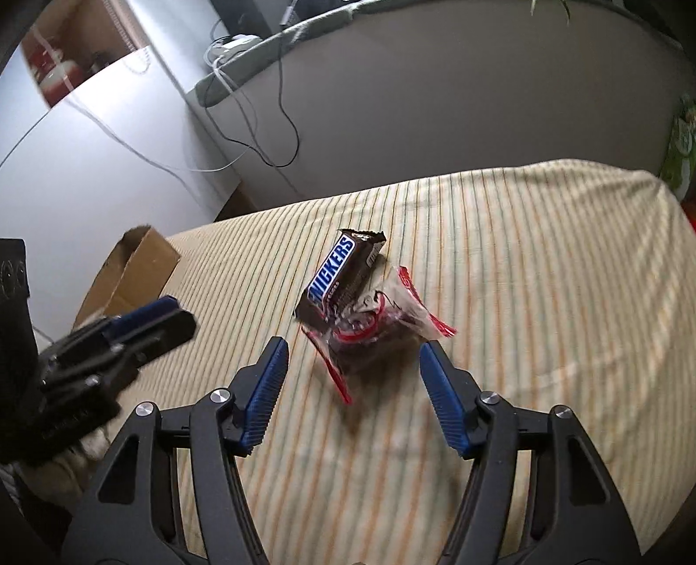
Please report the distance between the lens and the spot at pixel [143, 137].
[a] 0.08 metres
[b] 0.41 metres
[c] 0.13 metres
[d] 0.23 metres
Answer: b
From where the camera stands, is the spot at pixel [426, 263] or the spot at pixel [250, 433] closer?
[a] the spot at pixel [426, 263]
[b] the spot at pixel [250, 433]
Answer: b
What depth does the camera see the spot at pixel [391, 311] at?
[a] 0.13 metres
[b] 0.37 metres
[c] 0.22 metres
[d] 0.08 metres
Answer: a
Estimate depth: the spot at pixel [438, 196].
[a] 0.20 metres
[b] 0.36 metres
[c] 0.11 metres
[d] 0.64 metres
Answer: a
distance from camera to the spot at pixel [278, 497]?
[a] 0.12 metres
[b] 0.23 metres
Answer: a
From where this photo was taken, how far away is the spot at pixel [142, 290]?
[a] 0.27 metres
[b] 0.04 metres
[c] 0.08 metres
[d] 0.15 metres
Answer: a
